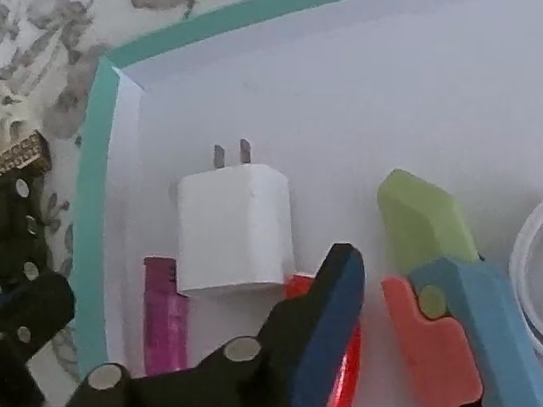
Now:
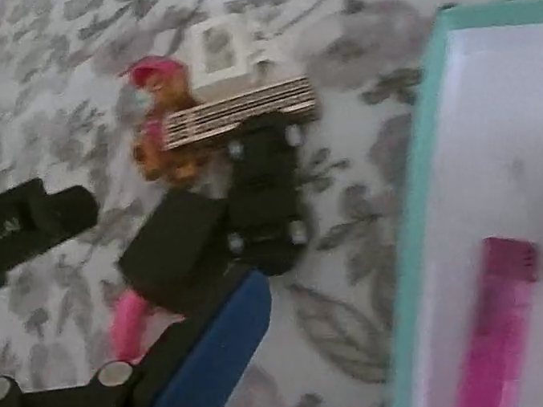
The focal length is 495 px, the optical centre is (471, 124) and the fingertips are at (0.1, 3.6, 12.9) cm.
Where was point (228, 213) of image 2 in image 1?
out of view
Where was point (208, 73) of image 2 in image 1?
out of view
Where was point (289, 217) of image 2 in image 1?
[25, 260]
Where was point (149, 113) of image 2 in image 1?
out of view
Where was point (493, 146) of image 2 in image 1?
[164, 169]
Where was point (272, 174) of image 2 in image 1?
[12, 225]
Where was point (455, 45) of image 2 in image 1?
[126, 80]
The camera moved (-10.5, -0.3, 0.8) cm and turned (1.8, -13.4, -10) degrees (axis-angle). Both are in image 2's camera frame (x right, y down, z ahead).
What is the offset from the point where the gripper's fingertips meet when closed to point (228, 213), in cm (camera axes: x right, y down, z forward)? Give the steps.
Same point in image 1: out of view, so can't triangulate
Depth by eye: about 20.4 cm
Right of the camera: about -11.1 cm
Down from the camera: about 4.0 cm
From the fingertips = (right, down, depth) - fingertips = (-11.1, 4.0, 20.4) - (0.1, 3.6, 12.9) = (-11.2, 0.4, 7.5) cm
If I closed now, would that point be between the fingertips? no
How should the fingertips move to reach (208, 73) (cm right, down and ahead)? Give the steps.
Same point in image 1: out of view, so can't triangulate
Depth by eye: about 23.4 cm
Right of the camera: about -13.9 cm
Down from the camera: about -2.7 cm
From the fingertips = (right, down, depth) - fingertips = (-13.9, -2.7, 23.4) - (0.1, 3.6, 12.9) = (-14.0, -6.3, 10.5) cm
If I closed now, would that point be between the fingertips? no
